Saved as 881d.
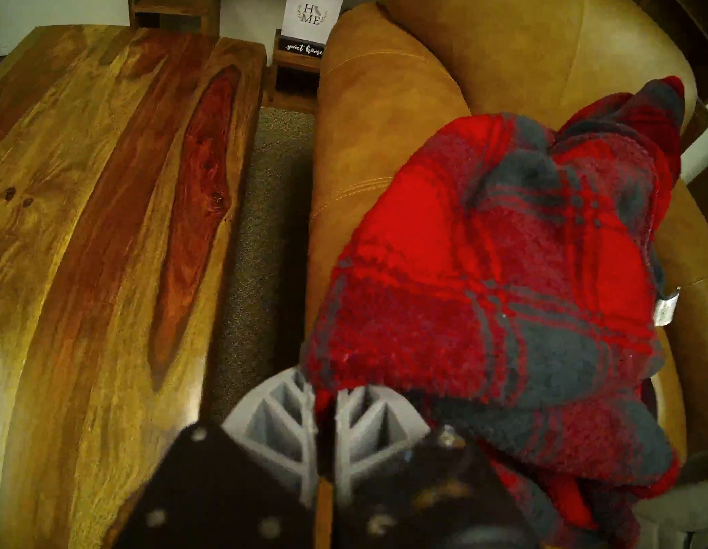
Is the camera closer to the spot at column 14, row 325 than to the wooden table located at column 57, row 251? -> Yes
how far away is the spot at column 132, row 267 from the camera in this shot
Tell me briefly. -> Estimated at 39.1 centimeters.
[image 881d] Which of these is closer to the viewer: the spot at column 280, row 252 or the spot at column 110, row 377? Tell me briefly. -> Looks like the spot at column 110, row 377.
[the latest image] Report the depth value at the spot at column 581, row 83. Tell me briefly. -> Maybe 51.5 centimeters.
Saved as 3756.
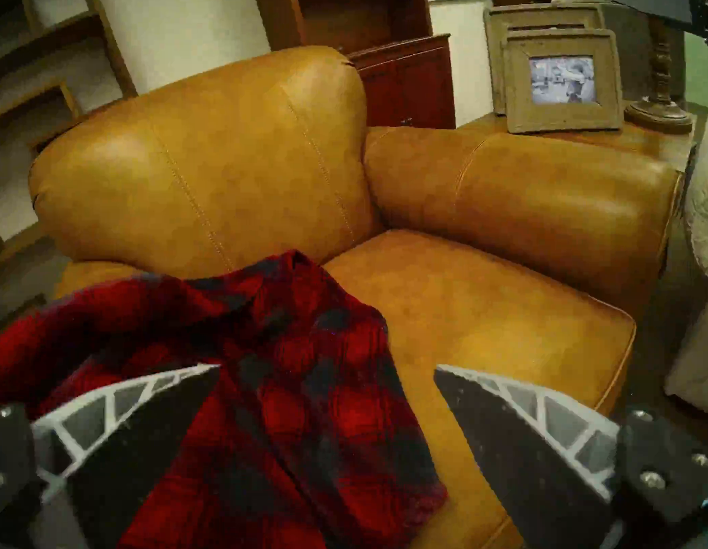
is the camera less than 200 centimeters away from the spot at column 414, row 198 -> Yes
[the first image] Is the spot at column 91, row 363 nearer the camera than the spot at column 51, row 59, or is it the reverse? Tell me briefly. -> The spot at column 91, row 363, it seems.
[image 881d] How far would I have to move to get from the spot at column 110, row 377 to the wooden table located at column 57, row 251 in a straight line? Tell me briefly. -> About 19.4 centimeters.
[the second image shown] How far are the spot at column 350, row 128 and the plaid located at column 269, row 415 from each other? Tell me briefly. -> Roughly 67.6 centimeters in a straight line.
